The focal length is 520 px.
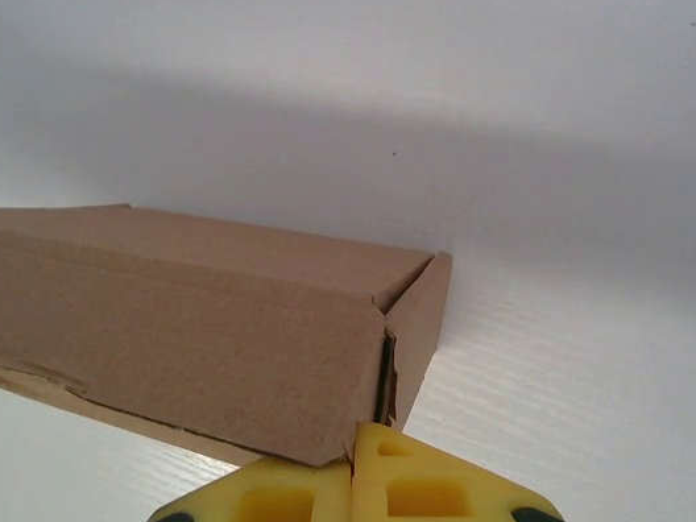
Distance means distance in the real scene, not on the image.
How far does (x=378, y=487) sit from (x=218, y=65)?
0.215 m

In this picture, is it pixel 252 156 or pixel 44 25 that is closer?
pixel 252 156

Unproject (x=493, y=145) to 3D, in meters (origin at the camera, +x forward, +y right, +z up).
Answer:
(0.202, 0.057, 0.045)

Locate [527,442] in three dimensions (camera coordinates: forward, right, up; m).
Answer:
(0.191, 0.067, -0.067)

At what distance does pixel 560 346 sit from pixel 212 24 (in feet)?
0.677

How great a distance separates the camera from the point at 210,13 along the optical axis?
9.40 inches

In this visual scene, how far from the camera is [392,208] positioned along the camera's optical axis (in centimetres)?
21.0

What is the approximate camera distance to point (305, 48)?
0.225 metres

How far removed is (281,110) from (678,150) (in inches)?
6.16

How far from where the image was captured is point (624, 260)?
0.187m

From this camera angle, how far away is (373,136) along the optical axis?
0.214 meters

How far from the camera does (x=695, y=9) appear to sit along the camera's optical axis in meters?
0.187

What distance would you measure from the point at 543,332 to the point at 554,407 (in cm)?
2.8

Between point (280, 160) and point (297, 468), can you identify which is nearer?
point (297, 468)

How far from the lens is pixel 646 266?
0.607ft

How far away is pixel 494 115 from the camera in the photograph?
0.202 m

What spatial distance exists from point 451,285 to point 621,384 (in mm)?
69

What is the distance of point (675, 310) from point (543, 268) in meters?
0.046

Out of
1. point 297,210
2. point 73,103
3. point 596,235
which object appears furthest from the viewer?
point 73,103

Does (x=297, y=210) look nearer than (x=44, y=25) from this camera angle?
Yes

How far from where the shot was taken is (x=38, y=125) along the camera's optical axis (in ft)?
0.852

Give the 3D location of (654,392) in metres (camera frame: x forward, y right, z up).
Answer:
(0.181, 0.108, -0.046)

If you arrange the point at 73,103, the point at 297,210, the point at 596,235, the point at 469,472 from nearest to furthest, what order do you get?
the point at 469,472, the point at 596,235, the point at 297,210, the point at 73,103
